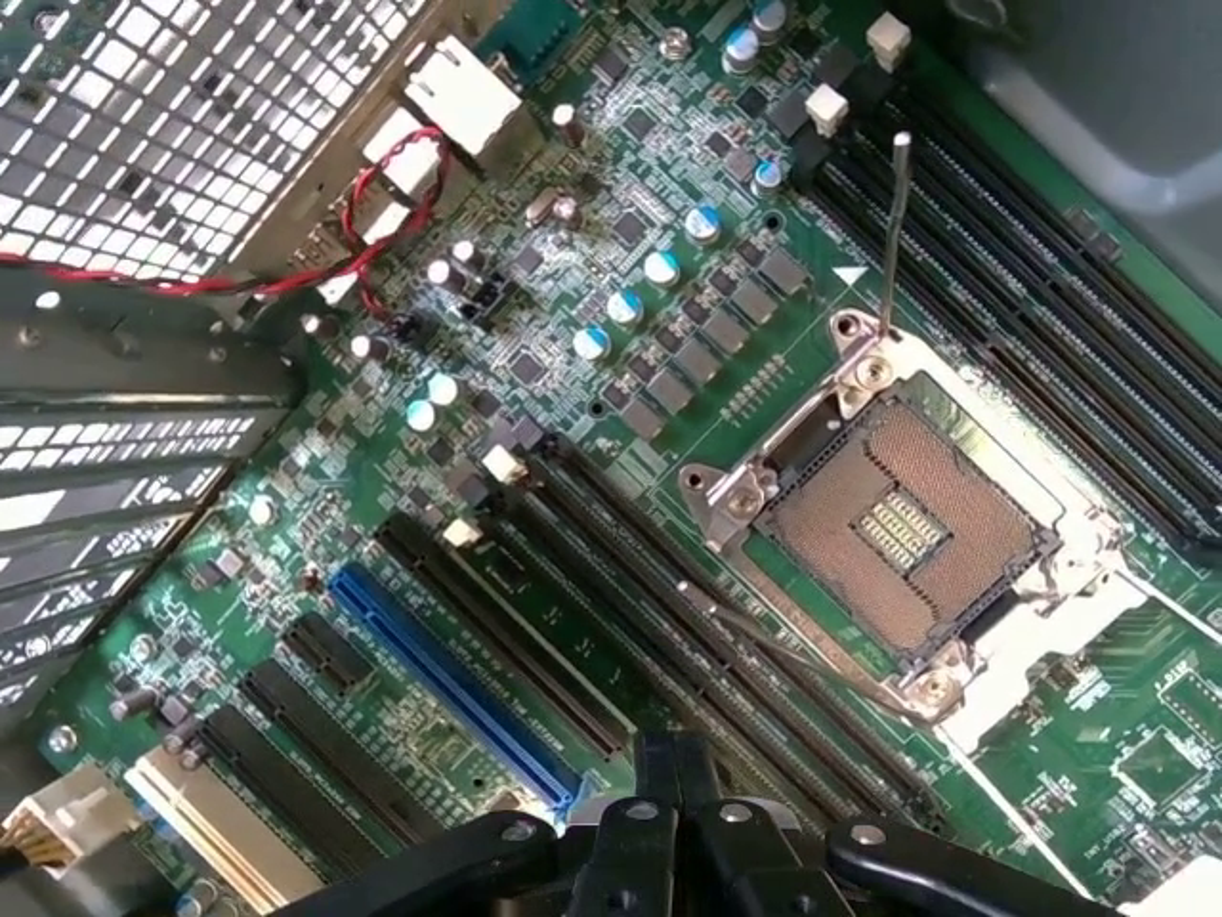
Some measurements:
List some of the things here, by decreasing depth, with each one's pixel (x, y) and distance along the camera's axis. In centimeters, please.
1. cylindrical capacitor: [140, 700]; 22.3 cm
2. black memory slot: [340, 845]; 21.8 cm
3. beige expansion slot: [199, 807]; 21.4 cm
4. black memory slot: [268, 684]; 21.4 cm
5. black expansion slot: [312, 639]; 21.0 cm
6. blue expansion slot: [354, 589]; 20.7 cm
7. cylindrical capacitor: [321, 327]; 20.3 cm
8. black memory slot: [516, 648]; 20.2 cm
9. cylindrical capacitor: [363, 346]; 19.9 cm
10. green motherboard: [1104, 780]; 19.8 cm
11. cylindrical capacitor: [590, 342]; 19.5 cm
12. cylindrical capacitor: [466, 255]; 19.4 cm
13. cylindrical capacitor: [625, 308]; 19.4 cm
14. cylindrical capacitor: [659, 268]; 19.2 cm
15. cylindrical capacitor: [566, 211]; 19.0 cm
16. cylindrical capacitor: [703, 224]; 18.9 cm
17. cylindrical capacitor: [566, 121]; 18.7 cm
18. cylindrical capacitor: [768, 176]; 18.6 cm
19. cylindrical capacitor: [739, 54]; 18.5 cm

